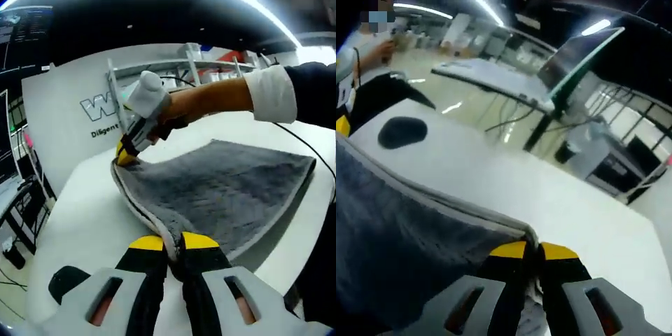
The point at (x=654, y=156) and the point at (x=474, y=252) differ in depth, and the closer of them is the point at (x=474, y=252).
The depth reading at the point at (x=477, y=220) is 11.6 cm.
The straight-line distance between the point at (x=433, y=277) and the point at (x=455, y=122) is 30.0 cm.
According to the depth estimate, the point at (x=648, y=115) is 215.5 cm from the camera.
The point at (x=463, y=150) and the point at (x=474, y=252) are 19.3 cm apart.
